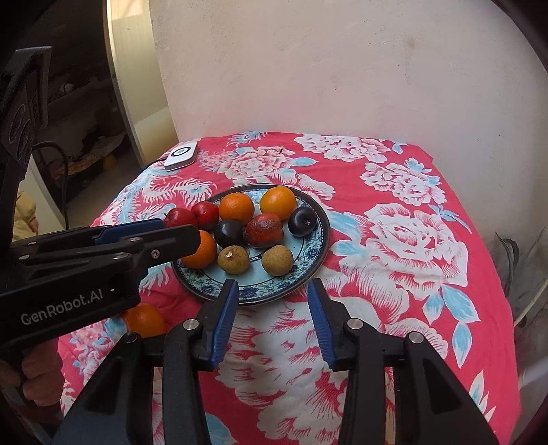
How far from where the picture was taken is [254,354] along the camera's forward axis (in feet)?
0.41

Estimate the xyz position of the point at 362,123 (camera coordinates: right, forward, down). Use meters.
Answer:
(0.171, 0.346, -0.208)

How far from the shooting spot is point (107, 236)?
4.22 inches

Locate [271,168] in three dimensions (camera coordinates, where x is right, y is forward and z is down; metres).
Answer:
(-0.004, 0.299, -0.089)

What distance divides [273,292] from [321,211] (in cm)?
9.2

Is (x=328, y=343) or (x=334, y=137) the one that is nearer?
(x=328, y=343)

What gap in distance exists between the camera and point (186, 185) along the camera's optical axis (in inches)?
11.60

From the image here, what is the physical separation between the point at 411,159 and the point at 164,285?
1.335 feet

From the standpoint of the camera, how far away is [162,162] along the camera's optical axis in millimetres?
390

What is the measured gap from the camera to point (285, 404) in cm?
9.7

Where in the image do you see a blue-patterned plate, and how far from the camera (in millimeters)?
(308,259), 168 millimeters

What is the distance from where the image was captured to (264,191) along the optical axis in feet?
0.78

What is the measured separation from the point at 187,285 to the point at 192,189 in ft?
0.54

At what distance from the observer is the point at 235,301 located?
0.10m

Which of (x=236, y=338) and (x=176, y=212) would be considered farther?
(x=176, y=212)

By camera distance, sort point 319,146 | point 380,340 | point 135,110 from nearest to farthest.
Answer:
point 380,340 → point 319,146 → point 135,110

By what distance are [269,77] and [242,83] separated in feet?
0.18

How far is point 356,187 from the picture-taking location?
0.25 m
